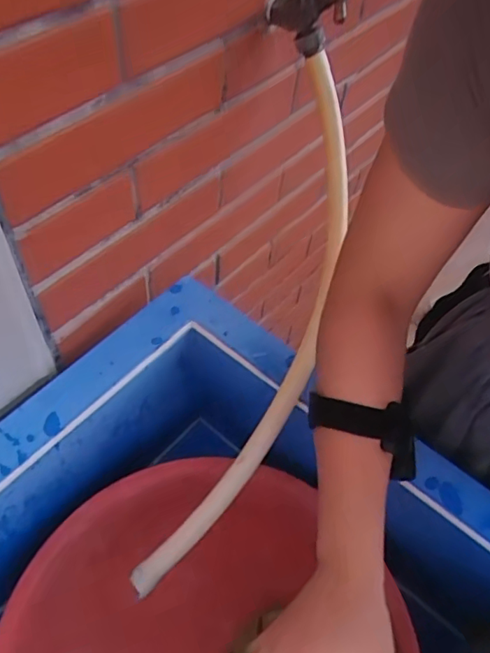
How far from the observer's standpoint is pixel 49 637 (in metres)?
0.492

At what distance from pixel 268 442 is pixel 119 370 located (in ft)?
0.526

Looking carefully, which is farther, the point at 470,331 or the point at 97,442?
the point at 97,442

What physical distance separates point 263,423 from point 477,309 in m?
0.215

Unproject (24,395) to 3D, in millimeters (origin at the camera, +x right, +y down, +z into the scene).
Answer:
(-208, 65, 523)

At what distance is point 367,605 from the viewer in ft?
1.178

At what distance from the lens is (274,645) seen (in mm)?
368

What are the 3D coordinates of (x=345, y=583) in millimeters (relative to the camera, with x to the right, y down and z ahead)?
(66, 169, 367)

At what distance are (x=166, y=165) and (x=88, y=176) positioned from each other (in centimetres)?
9.2

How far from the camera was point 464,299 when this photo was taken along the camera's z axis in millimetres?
503

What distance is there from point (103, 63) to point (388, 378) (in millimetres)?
316

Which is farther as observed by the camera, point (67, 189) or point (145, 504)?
point (145, 504)

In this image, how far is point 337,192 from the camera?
553mm

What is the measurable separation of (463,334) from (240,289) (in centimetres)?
40.1

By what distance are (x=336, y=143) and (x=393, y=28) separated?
315mm

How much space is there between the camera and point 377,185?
0.365 metres

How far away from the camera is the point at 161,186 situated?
542mm

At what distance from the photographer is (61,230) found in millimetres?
467

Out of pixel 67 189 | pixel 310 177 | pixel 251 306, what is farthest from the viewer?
pixel 251 306

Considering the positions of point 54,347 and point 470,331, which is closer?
point 470,331

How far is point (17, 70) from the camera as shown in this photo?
34.7cm

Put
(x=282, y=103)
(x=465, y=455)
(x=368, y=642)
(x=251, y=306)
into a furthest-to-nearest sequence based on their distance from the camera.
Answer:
(x=251, y=306) > (x=282, y=103) > (x=465, y=455) > (x=368, y=642)

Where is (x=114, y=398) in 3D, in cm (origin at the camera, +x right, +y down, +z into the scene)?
(-12.6, 7.0, 53.7)
